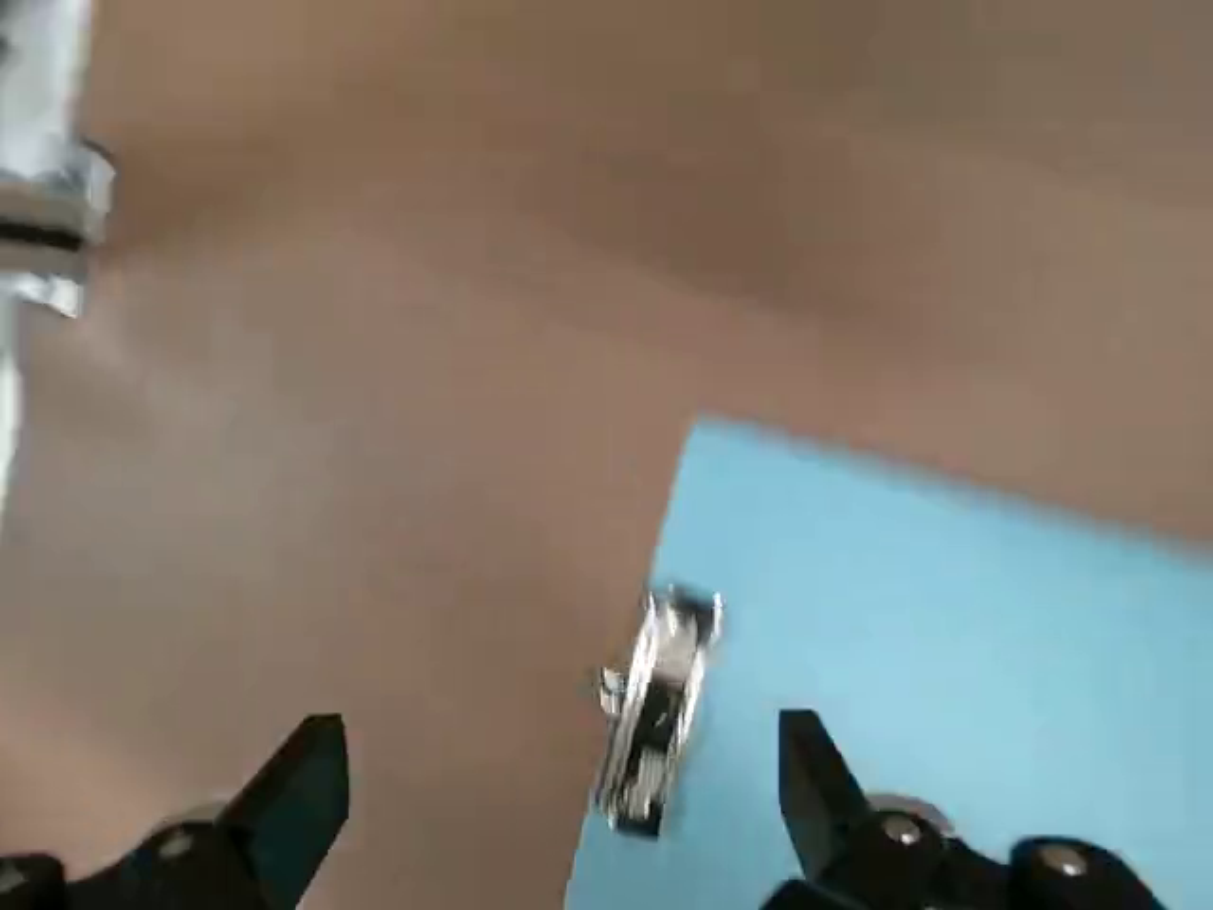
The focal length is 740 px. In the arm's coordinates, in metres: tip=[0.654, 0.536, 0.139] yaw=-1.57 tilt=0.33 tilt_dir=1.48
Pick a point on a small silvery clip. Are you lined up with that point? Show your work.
Small silvery clip: at (647, 702)
Spot straight below the gripper: (697, 574)
Error right in the image: about -0.019 m
Error up in the image: about -0.051 m
Image right, in the arm's axes = (cos(yaw), sin(yaw)) = (cos(-1.57), sin(-1.57)) = (0.001, -1.000)
Image up, in the arm's axes = (-sin(yaw), cos(yaw)) = (1.000, 0.001)
Move = error right * image right + error up * image up = -0.019 * (0.001, -1.000) + (-0.051) * (1.000, 0.001) = (-0.051, 0.019) m
Target = tip + move = (0.654, 0.536) + (-0.051, 0.019) = (0.603, 0.555) m
Distance to move = sqrt((-0.051)^2 + 0.019^2) = 0.054 m
Lined up (within 0.02 m)? 0.054 >= 0.02, so no
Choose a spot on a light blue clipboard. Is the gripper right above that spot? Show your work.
Light blue clipboard: at (999, 655)
Spot straight below the gripper: (697, 574)
Error right in the image: about 0.104 m
Error up in the image: about -0.021 m
Image right, in the arm's axes = (cos(yaw), sin(yaw)) = (cos(-1.57), sin(-1.57)) = (0.001, -1.000)
Image up, in the arm's axes = (-sin(yaw), cos(yaw)) = (1.000, 0.001)
Move = error right * image right + error up * image up = 0.104 * (0.001, -1.000) + (-0.021) * (1.000, 0.001) = (-0.021, -0.104) m
Target = tip + move = (0.654, 0.536) + (-0.021, -0.104) = (0.633, 0.432) m
Distance to move = sqrt((-0.021)^2 + (-0.104)^2) = 0.106 m
Lined up (within 0.02 m)? 0.106 >= 0.02, so no
